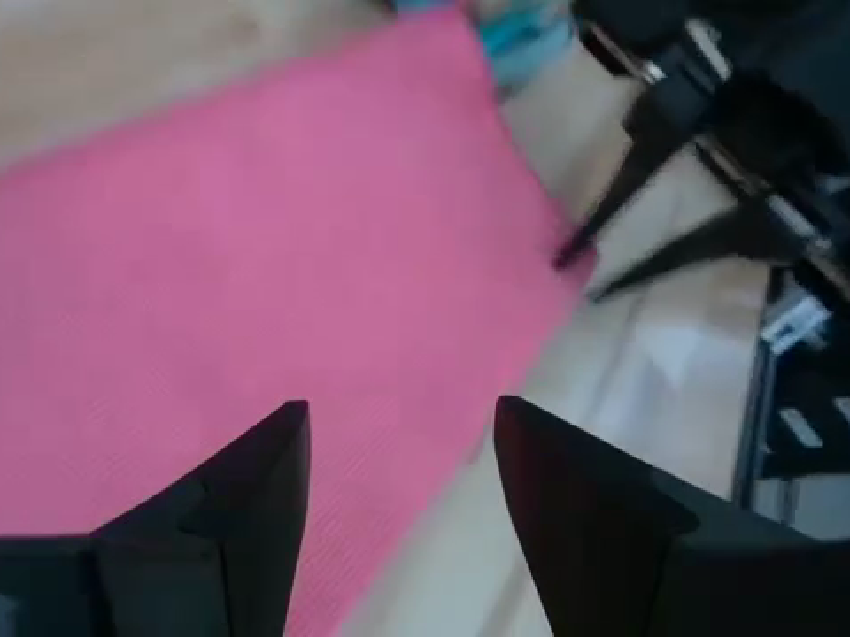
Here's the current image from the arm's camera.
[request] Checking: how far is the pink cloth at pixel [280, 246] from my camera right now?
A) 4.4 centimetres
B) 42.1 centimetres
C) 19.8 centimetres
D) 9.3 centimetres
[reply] C
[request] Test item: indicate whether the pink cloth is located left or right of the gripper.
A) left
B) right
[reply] A
